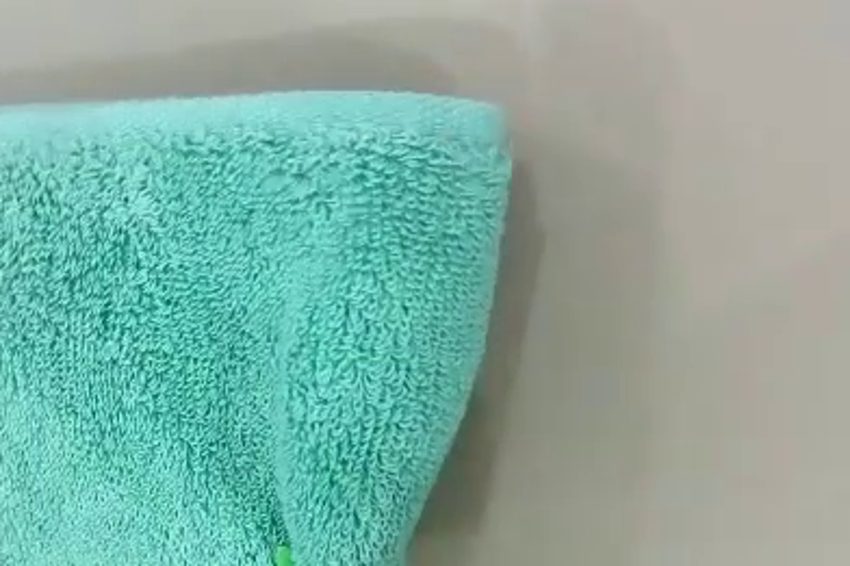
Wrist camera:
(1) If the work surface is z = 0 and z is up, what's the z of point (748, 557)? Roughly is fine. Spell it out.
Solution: Zero centimetres
